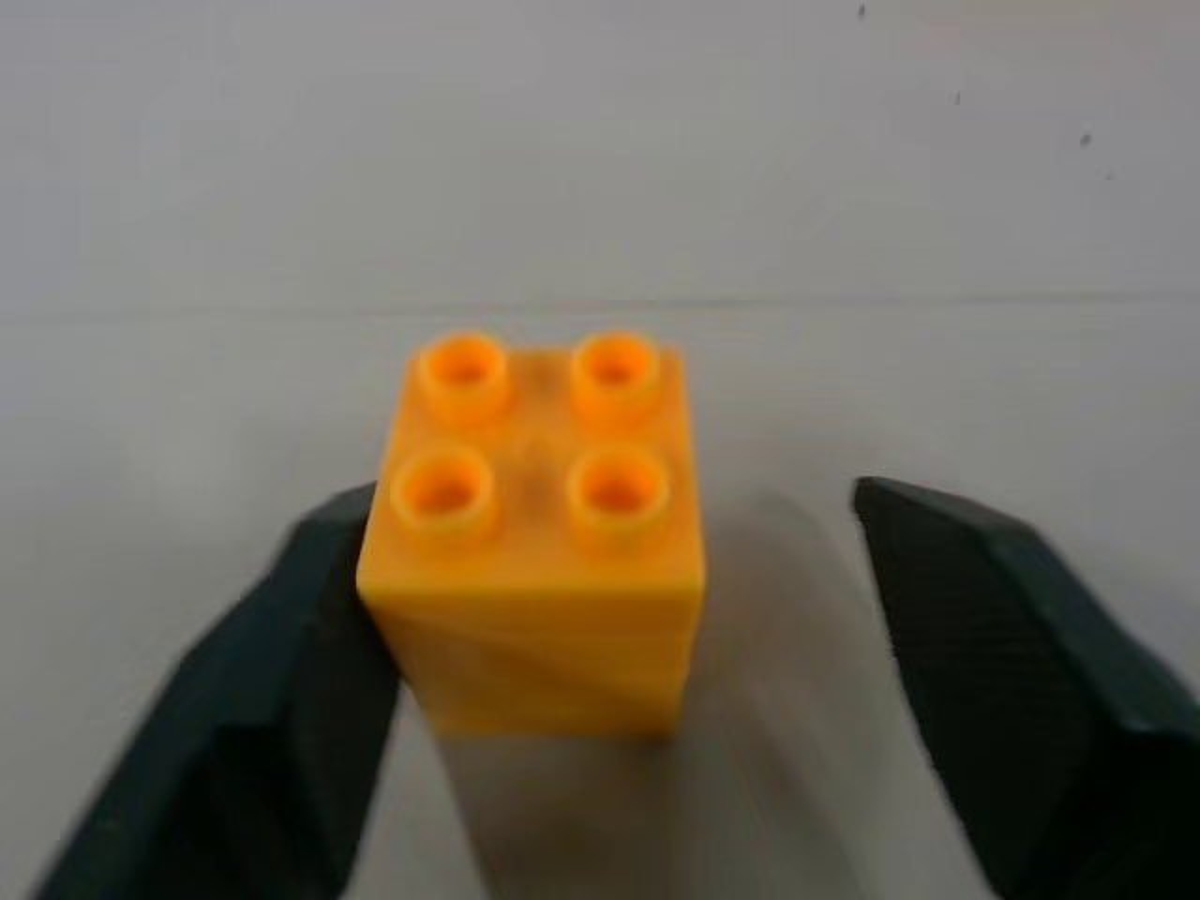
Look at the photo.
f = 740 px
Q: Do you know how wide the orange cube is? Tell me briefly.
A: Edge to edge, the orange cube spans 3.2 centimetres.
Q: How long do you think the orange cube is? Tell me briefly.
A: In the real world, the longest dimension of the orange cube is about 4.5 centimetres.
